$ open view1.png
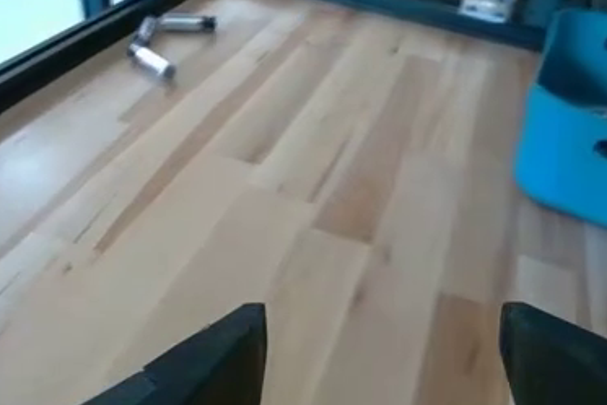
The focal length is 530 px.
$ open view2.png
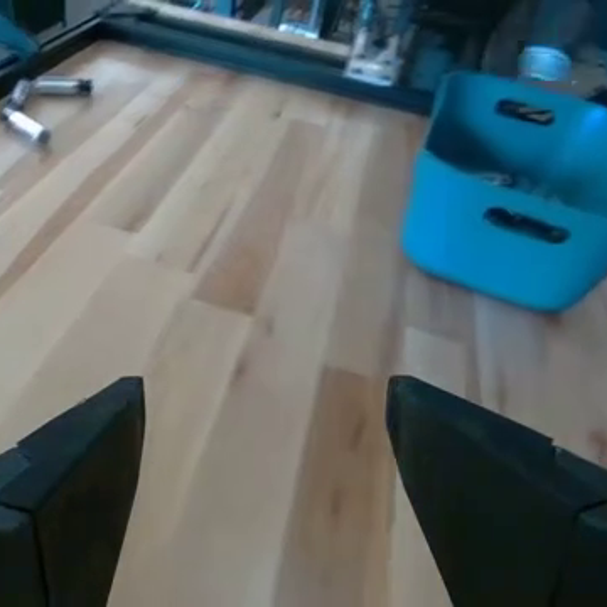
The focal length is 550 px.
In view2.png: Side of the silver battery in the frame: left.
